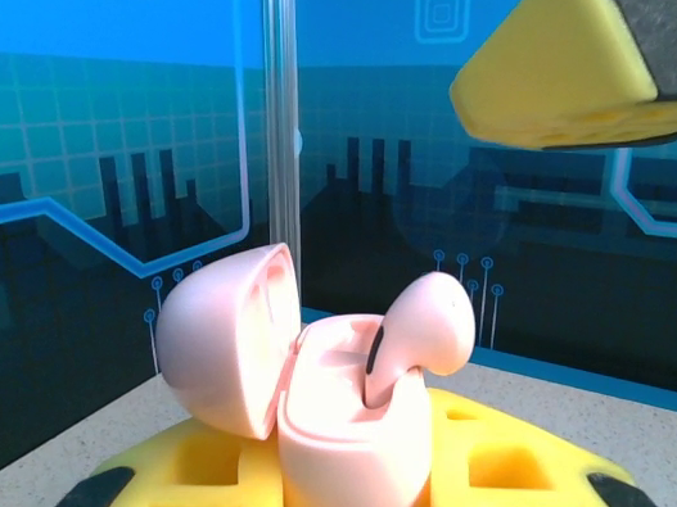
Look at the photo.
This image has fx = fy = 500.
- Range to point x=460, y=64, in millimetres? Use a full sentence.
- In this image, the depth of point x=460, y=64 is roughly 665 mm.
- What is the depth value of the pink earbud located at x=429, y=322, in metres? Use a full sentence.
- The distance from the camera to the pink earbud located at x=429, y=322 is 0.071 m.
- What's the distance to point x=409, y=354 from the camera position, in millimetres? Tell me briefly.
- The depth of point x=409, y=354 is 71 mm.
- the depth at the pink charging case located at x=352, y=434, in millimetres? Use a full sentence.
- From where the picture was taken, the pink charging case located at x=352, y=434 is about 58 mm away.
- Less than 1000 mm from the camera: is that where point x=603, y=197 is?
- Yes.
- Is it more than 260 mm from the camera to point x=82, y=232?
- Yes.
